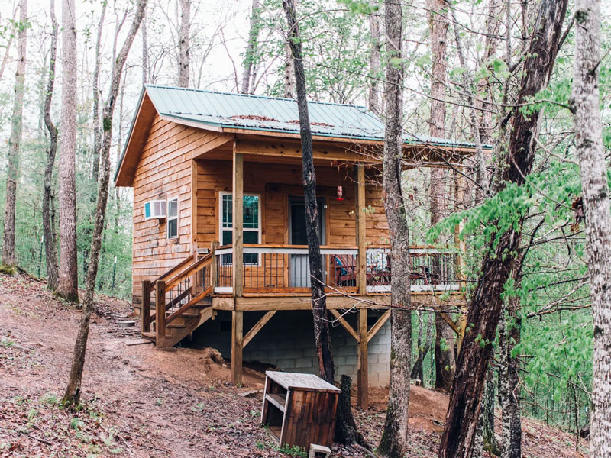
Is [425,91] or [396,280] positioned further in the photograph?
[396,280]

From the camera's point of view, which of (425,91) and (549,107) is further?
(425,91)

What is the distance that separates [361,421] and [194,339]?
4402 mm

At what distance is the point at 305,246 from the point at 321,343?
7.91 ft

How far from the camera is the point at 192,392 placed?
32.1 feet

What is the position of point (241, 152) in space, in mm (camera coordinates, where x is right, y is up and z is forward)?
(-1231, 1482, 10867)

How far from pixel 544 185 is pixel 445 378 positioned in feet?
34.2

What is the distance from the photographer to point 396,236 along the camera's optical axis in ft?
29.7

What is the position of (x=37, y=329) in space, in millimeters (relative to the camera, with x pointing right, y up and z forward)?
(-5725, -2148, 12039)

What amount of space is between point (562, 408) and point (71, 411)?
24.9 meters

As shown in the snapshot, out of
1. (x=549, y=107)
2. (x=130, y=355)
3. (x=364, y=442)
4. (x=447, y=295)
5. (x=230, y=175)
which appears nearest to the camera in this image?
(x=549, y=107)

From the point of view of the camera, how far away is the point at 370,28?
77.9 ft

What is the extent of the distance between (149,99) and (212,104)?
65.9 inches

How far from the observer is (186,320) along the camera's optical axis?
11914 mm

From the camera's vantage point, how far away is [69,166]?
54.5 feet

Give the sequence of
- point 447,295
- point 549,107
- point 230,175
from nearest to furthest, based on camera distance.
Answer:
point 549,107
point 447,295
point 230,175

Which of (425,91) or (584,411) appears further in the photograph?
(584,411)

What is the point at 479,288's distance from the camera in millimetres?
6688

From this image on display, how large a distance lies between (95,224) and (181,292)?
6.68 m

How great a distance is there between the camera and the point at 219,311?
12594mm

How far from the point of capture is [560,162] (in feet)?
17.4

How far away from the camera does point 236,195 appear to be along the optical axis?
10773 millimetres

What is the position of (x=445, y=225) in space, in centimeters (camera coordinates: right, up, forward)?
(139, 3, 559)
